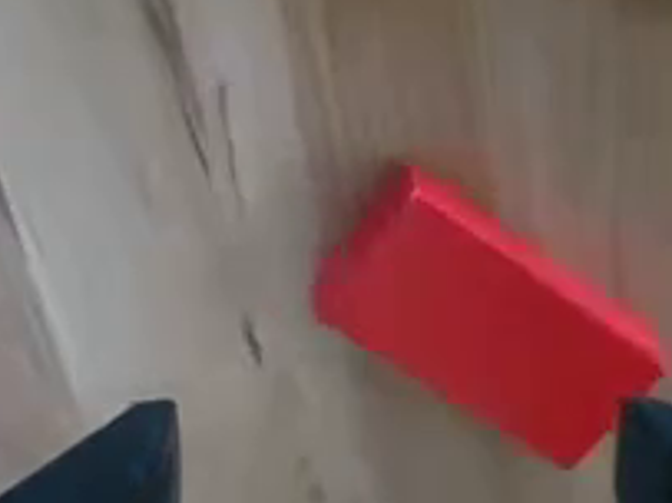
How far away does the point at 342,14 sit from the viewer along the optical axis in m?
0.186

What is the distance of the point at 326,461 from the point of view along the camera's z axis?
22.6 cm

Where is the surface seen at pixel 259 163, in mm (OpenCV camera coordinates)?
(-14, -16, 197)

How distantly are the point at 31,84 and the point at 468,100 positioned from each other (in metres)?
0.078

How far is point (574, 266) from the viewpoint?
8.22 inches

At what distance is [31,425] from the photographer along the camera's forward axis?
0.720 ft

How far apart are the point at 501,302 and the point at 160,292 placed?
6.5 cm

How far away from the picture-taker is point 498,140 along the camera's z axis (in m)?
0.197

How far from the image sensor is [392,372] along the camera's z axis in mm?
217

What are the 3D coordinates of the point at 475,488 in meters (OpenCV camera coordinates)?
(0.029, 0.051, 0.230)

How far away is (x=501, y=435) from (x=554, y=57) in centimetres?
8.0

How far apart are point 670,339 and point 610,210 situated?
0.032m

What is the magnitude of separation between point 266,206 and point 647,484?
0.114 m

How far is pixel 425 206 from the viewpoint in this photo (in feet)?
0.618

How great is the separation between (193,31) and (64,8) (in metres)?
0.022

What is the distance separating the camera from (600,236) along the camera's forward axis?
0.677 ft

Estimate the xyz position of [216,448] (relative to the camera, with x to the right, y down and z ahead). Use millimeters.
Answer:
(-25, 41, 224)

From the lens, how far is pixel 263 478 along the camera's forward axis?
0.228 metres
